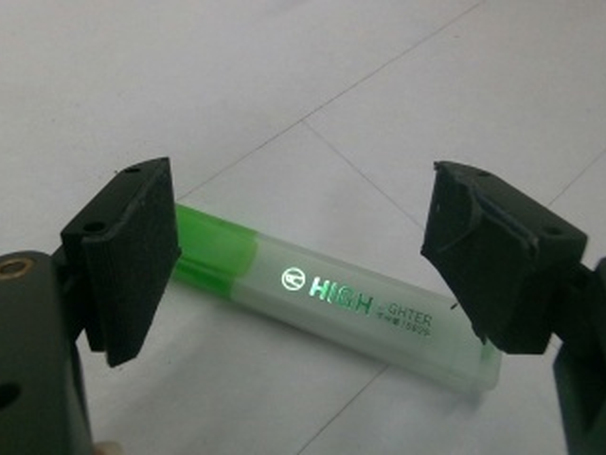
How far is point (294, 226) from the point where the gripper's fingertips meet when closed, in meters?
0.045

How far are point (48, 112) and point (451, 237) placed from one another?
17.1 centimetres

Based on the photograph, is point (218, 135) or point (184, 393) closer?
point (184, 393)

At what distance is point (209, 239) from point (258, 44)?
0.375 ft

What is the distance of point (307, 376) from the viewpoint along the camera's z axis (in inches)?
5.02

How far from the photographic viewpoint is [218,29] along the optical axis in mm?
203

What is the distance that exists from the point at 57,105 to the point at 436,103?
167 mm

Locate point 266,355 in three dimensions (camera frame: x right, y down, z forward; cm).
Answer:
(-1.2, 4.1, 13.0)

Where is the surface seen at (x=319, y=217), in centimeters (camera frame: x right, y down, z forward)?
(0.6, -0.4, 15.5)

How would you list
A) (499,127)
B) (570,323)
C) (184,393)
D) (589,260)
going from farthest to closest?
(499,127), (589,260), (184,393), (570,323)

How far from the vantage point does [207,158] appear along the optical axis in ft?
0.541

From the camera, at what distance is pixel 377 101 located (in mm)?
183

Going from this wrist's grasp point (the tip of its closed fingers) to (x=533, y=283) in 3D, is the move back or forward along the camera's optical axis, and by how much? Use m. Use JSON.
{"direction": "back", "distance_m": 0.029}

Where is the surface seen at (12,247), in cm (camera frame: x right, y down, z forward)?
(-10.6, 0.7, 14.1)

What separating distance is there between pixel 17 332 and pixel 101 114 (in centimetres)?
14.0

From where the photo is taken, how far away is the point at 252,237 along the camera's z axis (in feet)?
0.440

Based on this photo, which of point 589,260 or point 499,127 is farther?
point 499,127

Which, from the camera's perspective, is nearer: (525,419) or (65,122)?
(525,419)

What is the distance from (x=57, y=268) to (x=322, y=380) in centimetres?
8.5

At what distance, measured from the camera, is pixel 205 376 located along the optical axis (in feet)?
0.412

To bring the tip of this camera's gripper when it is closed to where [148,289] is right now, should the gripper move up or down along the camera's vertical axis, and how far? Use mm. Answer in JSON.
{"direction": "down", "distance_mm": 18}

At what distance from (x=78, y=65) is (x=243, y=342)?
0.503ft

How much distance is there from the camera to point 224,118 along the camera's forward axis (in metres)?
0.175

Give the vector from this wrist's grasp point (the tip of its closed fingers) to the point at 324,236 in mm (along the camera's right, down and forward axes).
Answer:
(10, 8, 44)

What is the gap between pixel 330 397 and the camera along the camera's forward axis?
12.5cm

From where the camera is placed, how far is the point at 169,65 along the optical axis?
0.189 meters

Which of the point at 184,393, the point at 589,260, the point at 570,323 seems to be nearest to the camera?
the point at 570,323
